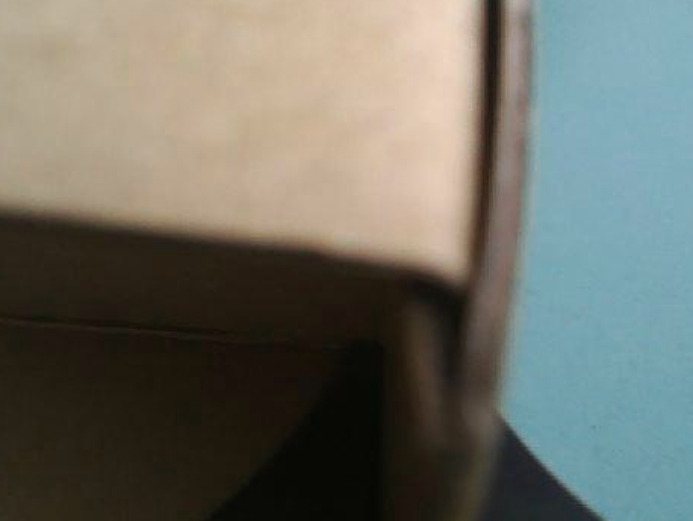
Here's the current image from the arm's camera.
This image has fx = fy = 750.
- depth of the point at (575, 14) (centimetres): 32
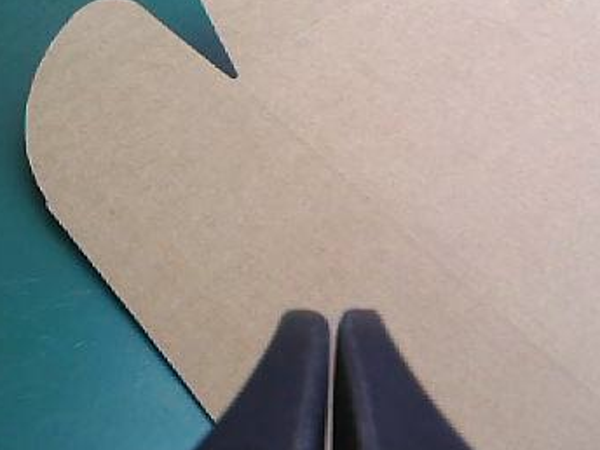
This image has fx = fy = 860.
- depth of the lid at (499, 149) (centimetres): 36
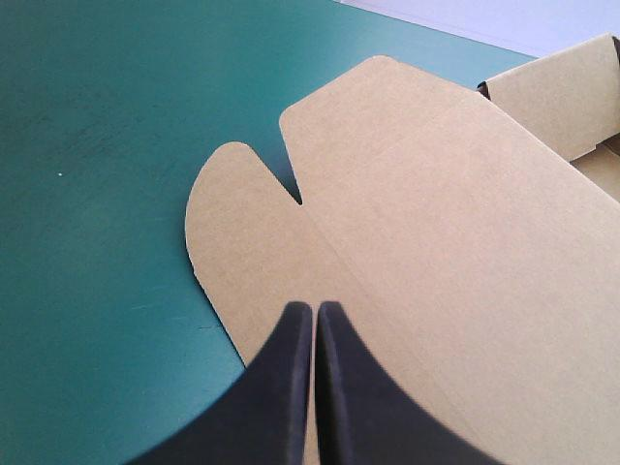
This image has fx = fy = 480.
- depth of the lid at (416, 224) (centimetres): 37
